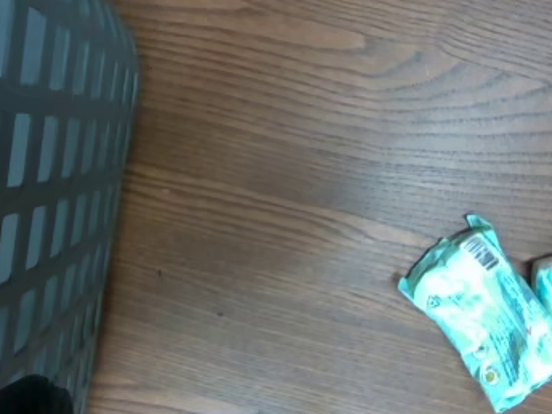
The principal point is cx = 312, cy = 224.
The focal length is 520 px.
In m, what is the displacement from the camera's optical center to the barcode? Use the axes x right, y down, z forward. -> (0.112, 0.015, 0.356)
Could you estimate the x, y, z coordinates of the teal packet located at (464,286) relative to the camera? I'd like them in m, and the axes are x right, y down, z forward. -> (0.105, 0.042, 0.357)
